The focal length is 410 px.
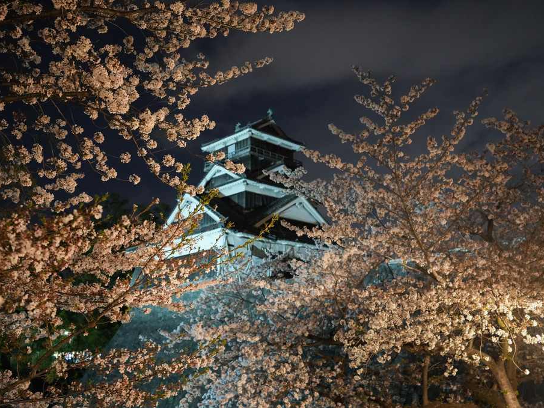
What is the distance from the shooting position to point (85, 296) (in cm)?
671

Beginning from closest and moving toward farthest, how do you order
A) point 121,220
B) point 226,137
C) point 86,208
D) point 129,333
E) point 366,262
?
1. point 86,208
2. point 121,220
3. point 366,262
4. point 129,333
5. point 226,137

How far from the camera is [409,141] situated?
8710 millimetres

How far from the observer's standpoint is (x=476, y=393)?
10.5 metres

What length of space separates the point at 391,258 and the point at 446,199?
8.28 feet

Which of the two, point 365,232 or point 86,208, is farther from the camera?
point 365,232

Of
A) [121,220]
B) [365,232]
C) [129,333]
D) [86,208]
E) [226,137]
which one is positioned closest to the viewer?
[86,208]

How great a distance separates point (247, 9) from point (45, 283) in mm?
4076

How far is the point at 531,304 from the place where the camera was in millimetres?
8364

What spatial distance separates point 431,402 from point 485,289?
3.65 m

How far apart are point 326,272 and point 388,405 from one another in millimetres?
3537

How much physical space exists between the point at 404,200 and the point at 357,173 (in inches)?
44.3

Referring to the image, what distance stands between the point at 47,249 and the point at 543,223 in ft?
31.1

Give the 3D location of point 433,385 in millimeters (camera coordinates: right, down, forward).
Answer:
(4721, 5323, 12074)

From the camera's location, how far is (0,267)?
337cm

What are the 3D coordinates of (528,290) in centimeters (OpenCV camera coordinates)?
(533, 180, 858)

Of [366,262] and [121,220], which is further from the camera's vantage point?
[366,262]

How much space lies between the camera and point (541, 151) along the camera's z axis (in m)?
9.22

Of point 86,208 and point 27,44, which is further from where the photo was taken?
point 27,44

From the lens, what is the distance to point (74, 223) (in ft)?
12.3

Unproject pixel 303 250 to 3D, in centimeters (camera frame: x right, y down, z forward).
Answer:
(191, 287, 2509)

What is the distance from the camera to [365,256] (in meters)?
12.4

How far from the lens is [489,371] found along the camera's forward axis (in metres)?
11.3
